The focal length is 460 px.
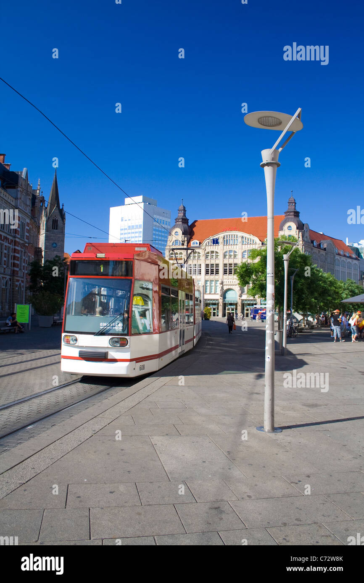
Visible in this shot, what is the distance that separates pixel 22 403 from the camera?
8430 mm

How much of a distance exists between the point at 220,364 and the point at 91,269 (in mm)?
5698

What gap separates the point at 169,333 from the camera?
42.7ft

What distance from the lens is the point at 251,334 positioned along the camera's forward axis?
34.6 metres

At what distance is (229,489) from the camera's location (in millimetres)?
4367

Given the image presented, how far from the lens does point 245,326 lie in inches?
1775

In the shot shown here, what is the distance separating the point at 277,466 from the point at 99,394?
5.36 meters

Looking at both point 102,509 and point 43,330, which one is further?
point 43,330

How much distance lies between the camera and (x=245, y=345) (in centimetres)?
2306

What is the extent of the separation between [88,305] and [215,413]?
4.30m

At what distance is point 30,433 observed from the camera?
628cm

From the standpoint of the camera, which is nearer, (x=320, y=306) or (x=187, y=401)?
(x=187, y=401)

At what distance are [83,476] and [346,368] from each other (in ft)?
37.5

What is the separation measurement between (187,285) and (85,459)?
44.1ft

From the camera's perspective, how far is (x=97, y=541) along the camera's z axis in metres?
3.33

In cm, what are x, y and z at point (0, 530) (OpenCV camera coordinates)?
(-137, 181, 346)

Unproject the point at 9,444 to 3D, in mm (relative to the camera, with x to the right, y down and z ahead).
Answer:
(-2174, 1931, 5773)

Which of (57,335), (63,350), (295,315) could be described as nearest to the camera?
(63,350)

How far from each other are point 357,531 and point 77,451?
311 cm

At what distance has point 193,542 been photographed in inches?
132

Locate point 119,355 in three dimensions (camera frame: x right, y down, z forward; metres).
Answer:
(-1.36, 1.39, 10.00)
